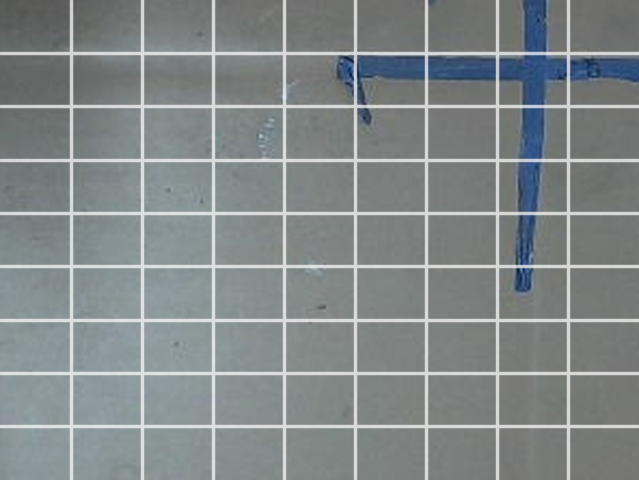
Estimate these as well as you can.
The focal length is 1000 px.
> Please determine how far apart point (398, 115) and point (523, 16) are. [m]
~0.071m
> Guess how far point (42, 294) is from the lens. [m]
~0.478m
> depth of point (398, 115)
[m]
~0.443m
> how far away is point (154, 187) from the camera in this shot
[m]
~0.462m
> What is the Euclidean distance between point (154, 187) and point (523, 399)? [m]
~0.195m
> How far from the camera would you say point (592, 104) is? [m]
~0.433m
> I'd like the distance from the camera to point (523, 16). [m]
~0.428m
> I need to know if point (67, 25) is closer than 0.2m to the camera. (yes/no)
no
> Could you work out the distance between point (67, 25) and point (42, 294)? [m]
~0.122m
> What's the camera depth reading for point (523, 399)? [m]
~0.468m
